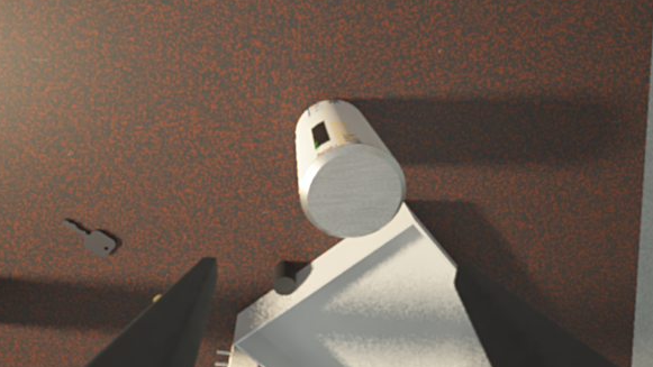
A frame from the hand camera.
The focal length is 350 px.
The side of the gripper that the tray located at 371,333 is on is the right.
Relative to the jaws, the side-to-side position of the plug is 3 inches left.
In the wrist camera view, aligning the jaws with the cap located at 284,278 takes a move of 1 inch left and 6 inches down.
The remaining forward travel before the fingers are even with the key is 8 inches.
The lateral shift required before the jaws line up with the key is 9 inches left.
